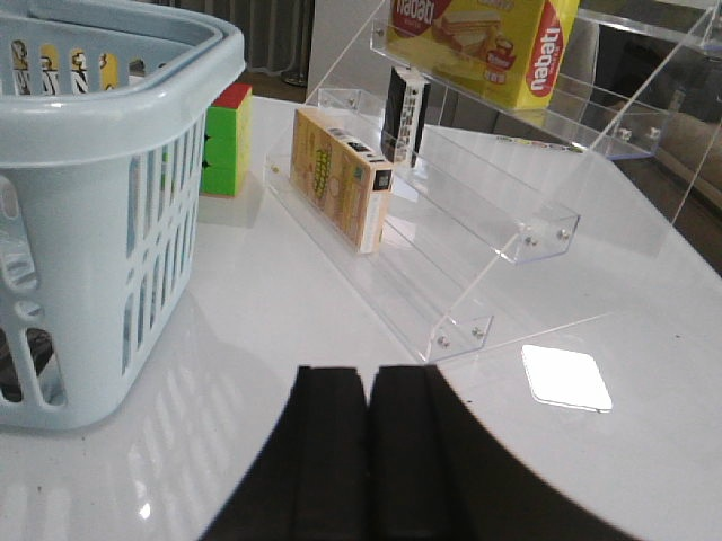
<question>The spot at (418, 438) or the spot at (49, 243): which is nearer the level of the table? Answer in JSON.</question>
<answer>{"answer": "spot at (49, 243)"}</answer>
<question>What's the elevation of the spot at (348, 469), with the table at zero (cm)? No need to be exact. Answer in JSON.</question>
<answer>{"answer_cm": 18}</answer>
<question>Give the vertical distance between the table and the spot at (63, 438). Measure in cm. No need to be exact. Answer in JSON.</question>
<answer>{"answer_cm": 0}</answer>
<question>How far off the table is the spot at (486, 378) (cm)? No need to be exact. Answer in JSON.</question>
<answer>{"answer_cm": 0}</answer>
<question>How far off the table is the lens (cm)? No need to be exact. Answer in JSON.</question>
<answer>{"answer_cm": 25}</answer>
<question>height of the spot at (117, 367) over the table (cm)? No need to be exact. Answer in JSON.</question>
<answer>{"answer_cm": 4}</answer>
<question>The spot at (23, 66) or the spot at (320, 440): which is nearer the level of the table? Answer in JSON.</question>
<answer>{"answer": "spot at (23, 66)"}</answer>
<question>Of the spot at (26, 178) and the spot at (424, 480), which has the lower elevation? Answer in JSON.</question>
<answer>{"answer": "spot at (26, 178)"}</answer>
